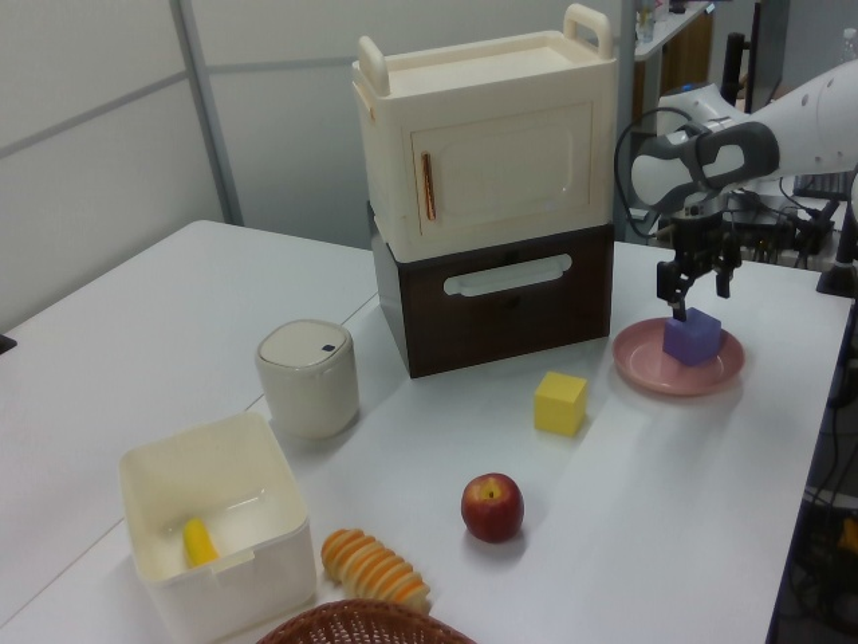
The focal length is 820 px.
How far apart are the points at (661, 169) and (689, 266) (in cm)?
24.9
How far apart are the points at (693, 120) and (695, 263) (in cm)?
22.7
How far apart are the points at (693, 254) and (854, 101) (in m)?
0.466
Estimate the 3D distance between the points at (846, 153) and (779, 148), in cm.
7.5
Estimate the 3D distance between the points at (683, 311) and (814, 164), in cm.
42.3
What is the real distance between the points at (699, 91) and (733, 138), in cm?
22.3
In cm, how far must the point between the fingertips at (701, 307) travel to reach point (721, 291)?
4.5
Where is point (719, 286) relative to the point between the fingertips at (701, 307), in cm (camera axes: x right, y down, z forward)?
3.2, -3.4, 1.2
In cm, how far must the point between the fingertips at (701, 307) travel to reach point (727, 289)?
4.9
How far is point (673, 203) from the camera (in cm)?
104.0
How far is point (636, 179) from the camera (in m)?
1.070
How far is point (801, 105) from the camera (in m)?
0.842
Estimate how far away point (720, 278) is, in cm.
128.5
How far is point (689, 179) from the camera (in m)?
0.986
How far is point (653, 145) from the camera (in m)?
1.040
